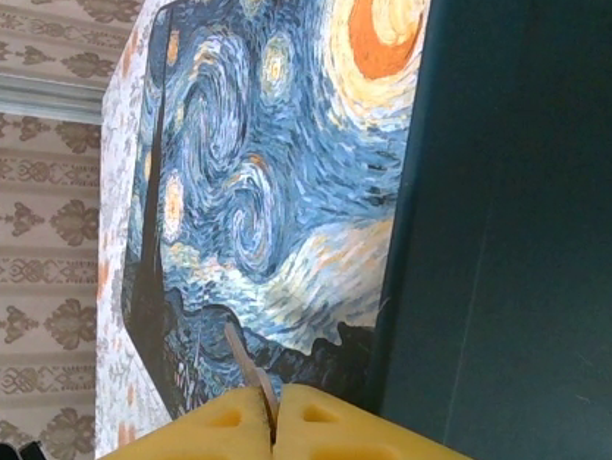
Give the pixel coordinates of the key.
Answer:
(247,363)

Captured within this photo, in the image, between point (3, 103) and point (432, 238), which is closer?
point (432, 238)

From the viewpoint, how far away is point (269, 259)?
0.117 m

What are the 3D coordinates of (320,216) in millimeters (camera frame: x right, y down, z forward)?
(2, -2, 101)

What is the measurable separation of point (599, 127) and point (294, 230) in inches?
2.17

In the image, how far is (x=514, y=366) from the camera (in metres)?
0.102

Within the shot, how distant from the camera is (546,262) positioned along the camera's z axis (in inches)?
3.93

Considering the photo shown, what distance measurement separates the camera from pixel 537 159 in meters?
0.093

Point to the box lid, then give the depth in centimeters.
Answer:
[273, 138], 11.8 centimeters

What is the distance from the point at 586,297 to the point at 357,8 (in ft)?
0.215

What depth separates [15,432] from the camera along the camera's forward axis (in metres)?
0.703

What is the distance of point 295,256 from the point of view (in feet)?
0.354

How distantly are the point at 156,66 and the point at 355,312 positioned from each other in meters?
0.147

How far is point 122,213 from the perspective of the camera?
23.59 inches

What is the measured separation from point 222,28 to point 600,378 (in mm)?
117

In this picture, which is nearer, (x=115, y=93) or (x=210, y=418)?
(x=210, y=418)

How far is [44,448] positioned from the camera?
2.346 ft

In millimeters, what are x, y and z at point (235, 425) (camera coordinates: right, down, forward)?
(-10, 27, 79)

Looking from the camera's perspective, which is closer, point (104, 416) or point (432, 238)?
point (432, 238)
